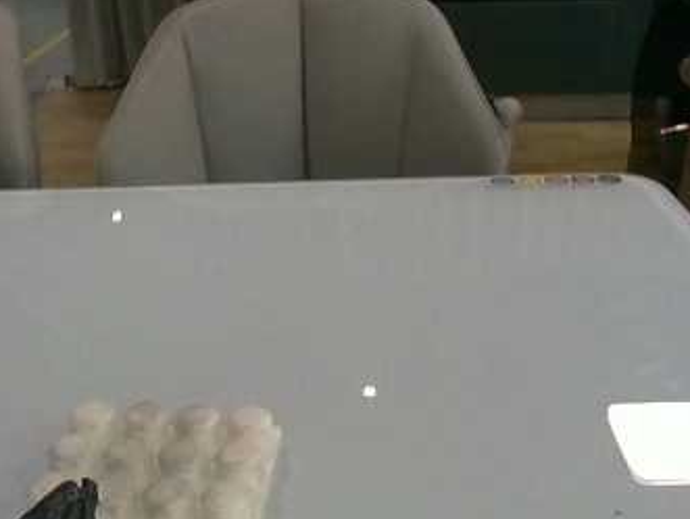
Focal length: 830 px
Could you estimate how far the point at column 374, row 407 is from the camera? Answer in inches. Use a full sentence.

The camera sees the point at column 374, row 407 at a depth of 21.4in.

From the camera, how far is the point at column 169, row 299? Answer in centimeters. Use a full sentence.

From where the picture was taken, the point at column 169, row 299 is about 67.8cm away.

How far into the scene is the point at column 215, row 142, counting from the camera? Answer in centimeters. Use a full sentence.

In camera coordinates, the point at column 215, row 142 has a depth of 103.2cm.

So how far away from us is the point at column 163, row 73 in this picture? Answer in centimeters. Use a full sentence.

Measured from the camera, the point at column 163, row 73 is 99.4cm away.

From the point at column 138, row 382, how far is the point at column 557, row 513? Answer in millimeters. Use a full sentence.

The vector from the point at column 138, row 382 to the point at column 557, row 513 has a length of 289mm.

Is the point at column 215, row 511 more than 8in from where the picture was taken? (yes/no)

Yes

